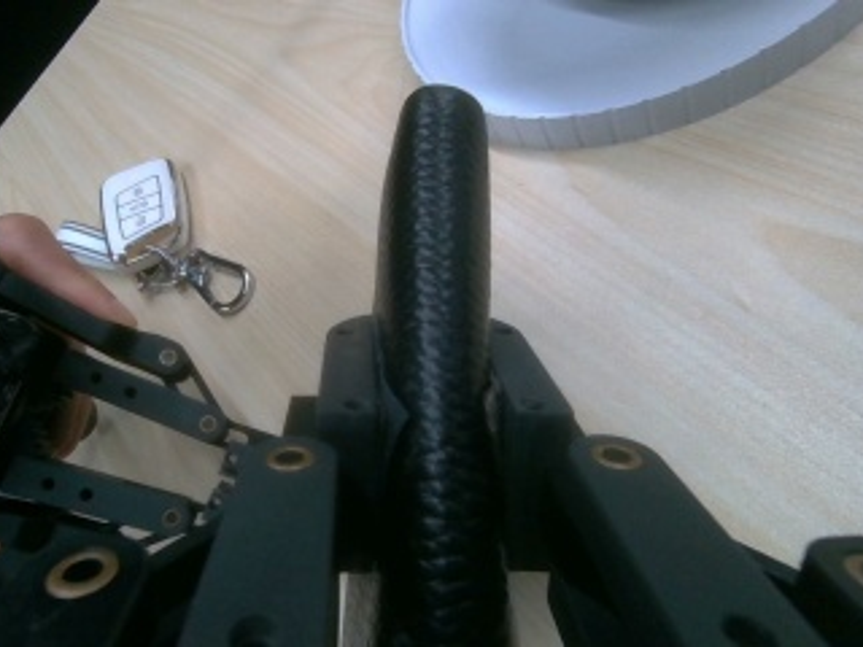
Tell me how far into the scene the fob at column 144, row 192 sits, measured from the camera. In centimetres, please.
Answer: 28.4 centimetres
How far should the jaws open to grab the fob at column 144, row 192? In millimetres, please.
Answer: 39 millimetres
